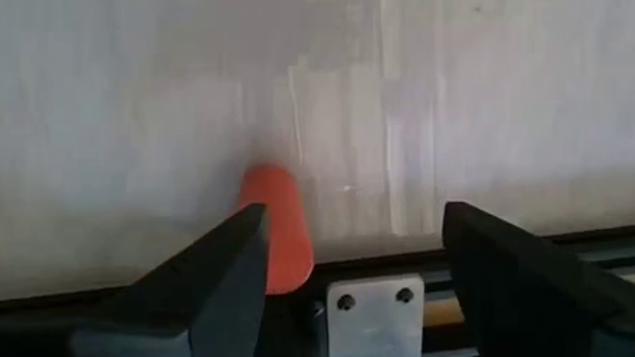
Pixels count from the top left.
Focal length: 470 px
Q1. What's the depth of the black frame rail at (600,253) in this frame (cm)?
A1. Somewhere near 25.7 centimetres.

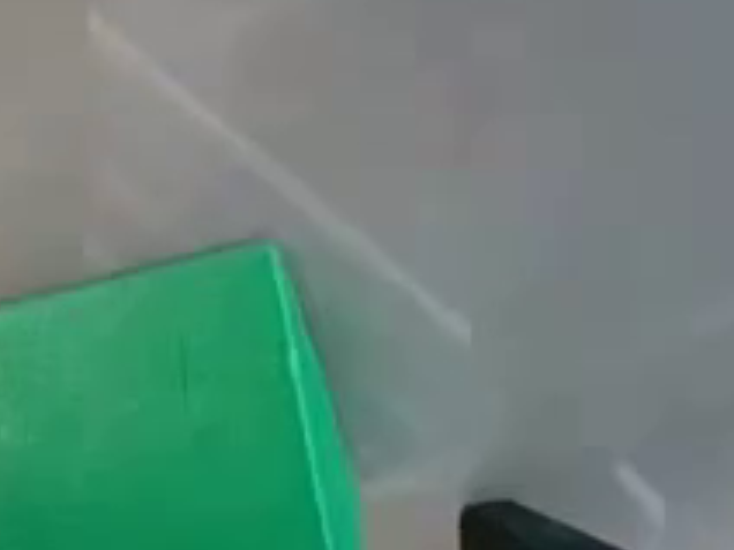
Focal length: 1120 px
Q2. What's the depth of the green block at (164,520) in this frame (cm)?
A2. Somewhere near 8.8 centimetres.

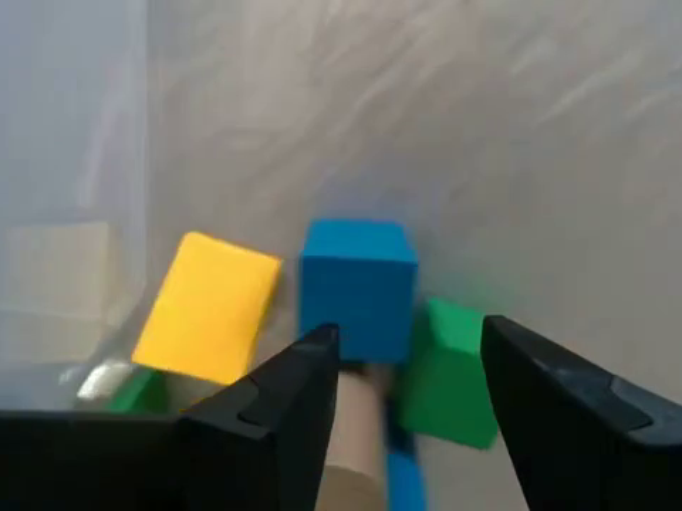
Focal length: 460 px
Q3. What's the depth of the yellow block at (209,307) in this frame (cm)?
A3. Somewhere near 13.4 centimetres.

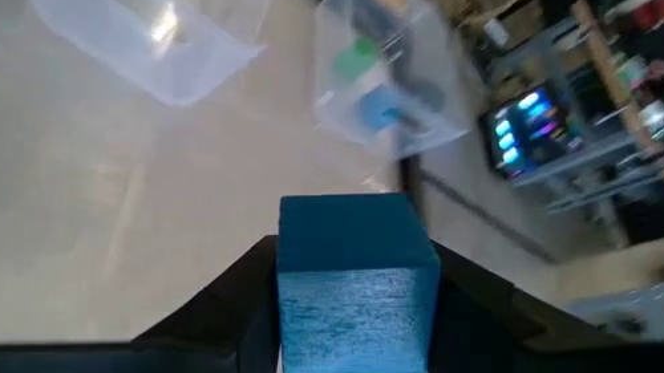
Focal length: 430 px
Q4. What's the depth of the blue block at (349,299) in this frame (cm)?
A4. Somewhere near 8.3 centimetres.

